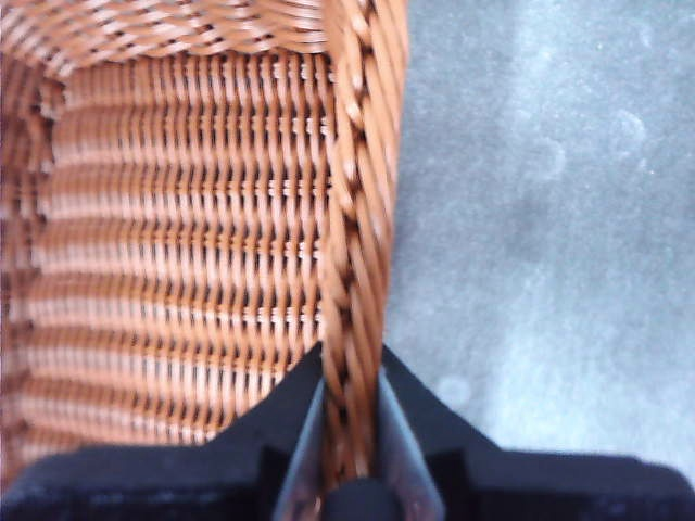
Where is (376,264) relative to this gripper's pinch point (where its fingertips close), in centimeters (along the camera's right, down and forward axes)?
(0.4, -2.5, -2.7)

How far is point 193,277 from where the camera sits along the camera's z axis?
0.586 ft

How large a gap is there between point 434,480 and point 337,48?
134 mm

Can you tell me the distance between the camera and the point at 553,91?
0.531 ft

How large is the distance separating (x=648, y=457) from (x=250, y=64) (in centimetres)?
18.9

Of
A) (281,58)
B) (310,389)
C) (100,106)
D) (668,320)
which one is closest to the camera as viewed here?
(310,389)

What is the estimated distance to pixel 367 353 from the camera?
0.106m

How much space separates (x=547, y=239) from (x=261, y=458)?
13.0 cm

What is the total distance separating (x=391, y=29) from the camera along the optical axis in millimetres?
108

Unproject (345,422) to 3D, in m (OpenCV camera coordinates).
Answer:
(-0.002, 0.036, 0.106)

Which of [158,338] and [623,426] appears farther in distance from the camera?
[158,338]

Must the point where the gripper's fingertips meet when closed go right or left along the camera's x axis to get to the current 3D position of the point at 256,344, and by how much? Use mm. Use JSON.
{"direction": "left", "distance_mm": 35}

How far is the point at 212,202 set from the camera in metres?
0.178

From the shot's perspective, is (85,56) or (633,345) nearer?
(633,345)

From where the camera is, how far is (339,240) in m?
0.107

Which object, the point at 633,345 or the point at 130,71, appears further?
the point at 130,71

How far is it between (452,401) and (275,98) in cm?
12.4

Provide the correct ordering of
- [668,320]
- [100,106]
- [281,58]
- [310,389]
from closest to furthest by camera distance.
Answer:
1. [310,389]
2. [668,320]
3. [281,58]
4. [100,106]

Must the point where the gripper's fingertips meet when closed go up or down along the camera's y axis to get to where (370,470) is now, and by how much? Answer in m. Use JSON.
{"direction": "down", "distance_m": 0.021}

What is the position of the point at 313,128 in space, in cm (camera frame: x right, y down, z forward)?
(-1.5, -4.6, 17.2)

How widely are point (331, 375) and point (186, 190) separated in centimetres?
10.7

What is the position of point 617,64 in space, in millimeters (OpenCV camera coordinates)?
(83, -62, 157)

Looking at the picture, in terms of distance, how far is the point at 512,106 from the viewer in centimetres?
16.5

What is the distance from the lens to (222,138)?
17.9 centimetres

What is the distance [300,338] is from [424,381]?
4.6 cm

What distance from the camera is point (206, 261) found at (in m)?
0.178

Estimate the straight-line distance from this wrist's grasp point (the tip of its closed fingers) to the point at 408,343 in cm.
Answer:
4.5
